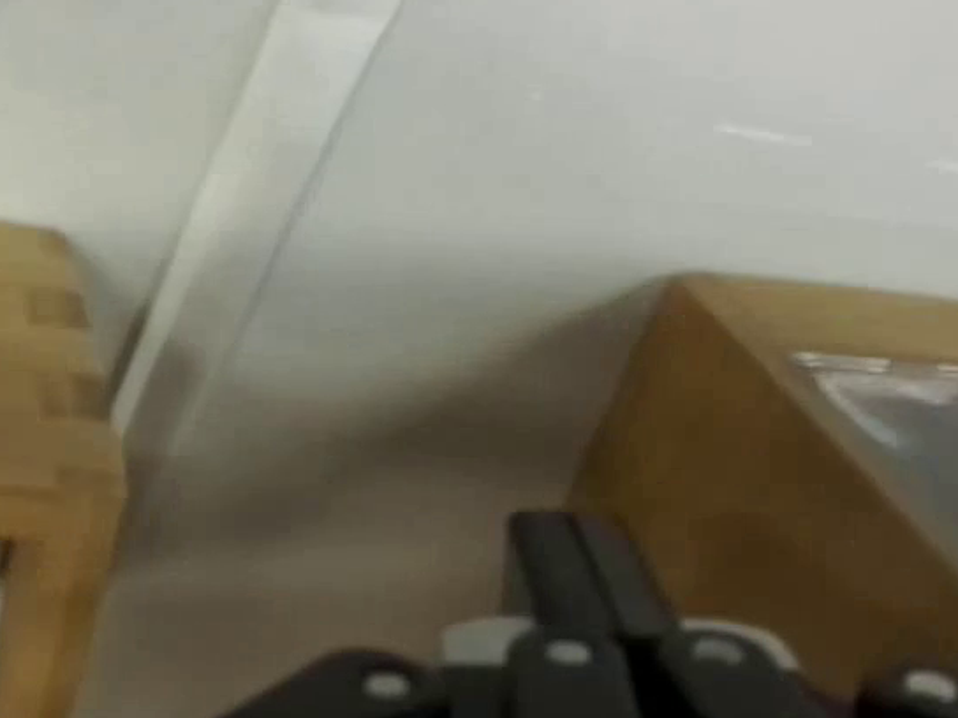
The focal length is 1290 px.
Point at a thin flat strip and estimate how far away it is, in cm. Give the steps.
Location: (263, 182)
Edge pixels: (211, 163), (303, 203)
Size in pixels = sqrt((303 - 211)^2 + (203 - 163)^2) = 100 px
Real size ≈ 1.5 cm
Distance from the camera = focal length * real size / size in pixels = 1290 * 1.5 / 100 = 19.4 cm
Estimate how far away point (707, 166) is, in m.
0.212
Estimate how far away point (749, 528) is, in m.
0.200
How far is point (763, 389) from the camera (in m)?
0.199
